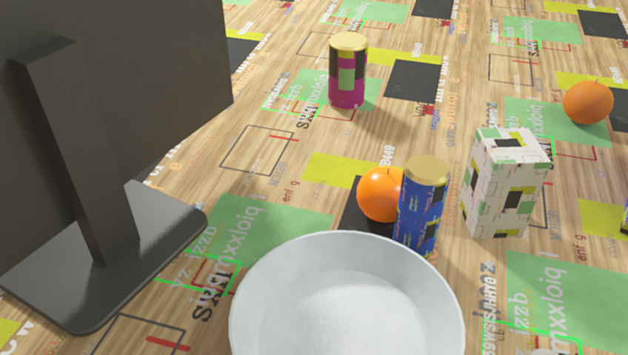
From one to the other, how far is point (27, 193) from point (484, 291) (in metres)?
0.514

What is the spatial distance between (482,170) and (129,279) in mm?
444

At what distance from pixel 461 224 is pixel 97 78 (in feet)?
1.591

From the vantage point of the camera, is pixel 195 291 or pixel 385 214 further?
pixel 385 214

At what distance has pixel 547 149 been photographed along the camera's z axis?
0.814 metres

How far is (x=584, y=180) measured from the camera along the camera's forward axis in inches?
29.72

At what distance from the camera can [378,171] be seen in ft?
2.164

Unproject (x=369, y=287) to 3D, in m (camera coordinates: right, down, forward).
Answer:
(0.065, 0.130, 0.596)

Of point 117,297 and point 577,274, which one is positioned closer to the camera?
point 117,297

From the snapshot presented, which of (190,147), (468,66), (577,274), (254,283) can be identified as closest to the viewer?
(254,283)

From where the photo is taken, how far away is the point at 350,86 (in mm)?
863

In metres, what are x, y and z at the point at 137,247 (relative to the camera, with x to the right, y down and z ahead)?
(-0.222, 0.088, 0.634)

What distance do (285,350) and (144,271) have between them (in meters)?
0.201

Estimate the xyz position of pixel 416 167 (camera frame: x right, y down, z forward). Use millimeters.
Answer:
(114, -11, 562)

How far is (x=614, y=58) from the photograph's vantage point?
1060mm

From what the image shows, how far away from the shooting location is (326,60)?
3.429 feet

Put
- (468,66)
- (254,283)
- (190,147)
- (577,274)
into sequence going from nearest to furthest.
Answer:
(254,283) → (577,274) → (190,147) → (468,66)

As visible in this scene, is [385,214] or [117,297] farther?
[385,214]

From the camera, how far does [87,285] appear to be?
0.588m

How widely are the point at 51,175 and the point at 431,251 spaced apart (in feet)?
1.452

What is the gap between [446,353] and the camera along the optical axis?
508 mm

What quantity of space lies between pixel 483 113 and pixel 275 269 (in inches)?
20.17

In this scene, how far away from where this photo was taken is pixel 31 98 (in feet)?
1.523
